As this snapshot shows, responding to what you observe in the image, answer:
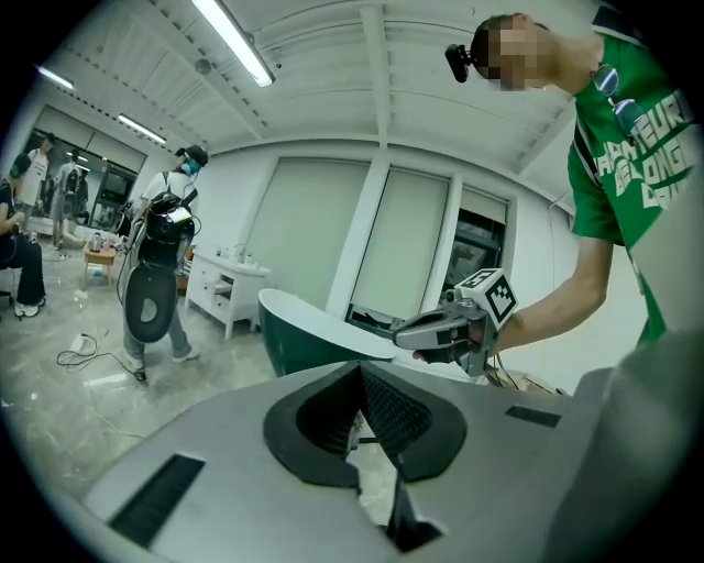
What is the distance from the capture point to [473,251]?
178.6 cm

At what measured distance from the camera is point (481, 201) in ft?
5.54

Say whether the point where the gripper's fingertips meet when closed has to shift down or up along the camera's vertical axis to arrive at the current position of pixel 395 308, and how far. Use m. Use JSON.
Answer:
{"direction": "down", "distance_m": 0.258}

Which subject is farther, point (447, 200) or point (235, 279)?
point (447, 200)

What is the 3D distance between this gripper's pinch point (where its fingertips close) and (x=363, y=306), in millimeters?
1803

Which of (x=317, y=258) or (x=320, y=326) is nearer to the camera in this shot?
(x=320, y=326)

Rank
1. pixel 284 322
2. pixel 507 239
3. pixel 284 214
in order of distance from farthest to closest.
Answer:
pixel 284 214, pixel 507 239, pixel 284 322

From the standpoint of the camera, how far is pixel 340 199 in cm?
200.1

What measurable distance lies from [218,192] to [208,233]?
2.485ft

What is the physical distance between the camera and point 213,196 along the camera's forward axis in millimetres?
2238

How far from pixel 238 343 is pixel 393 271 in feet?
6.12

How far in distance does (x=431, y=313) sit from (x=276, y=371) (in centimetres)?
137.8

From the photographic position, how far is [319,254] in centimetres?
200.3

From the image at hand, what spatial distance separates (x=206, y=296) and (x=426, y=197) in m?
2.85

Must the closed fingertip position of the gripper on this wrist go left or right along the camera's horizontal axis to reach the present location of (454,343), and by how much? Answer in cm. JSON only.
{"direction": "right", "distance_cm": 13.2}

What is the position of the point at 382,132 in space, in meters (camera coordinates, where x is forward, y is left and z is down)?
(1.497, -0.293, -1.677)

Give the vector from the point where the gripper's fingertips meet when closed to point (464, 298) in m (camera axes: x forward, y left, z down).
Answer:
(0.126, -0.164, -0.025)

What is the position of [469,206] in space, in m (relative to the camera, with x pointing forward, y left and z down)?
(1.718, -1.388, -0.921)

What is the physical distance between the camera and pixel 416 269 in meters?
1.81

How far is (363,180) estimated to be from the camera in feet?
6.44

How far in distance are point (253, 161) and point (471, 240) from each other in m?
3.42

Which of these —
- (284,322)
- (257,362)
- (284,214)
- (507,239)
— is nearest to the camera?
(284,322)

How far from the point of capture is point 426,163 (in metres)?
1.64

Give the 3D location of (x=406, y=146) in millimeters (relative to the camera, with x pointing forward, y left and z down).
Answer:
(1692, -624, -1670)

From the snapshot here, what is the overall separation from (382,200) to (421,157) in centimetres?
72.6

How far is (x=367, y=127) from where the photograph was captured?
1.60 metres

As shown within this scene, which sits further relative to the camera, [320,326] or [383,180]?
[383,180]
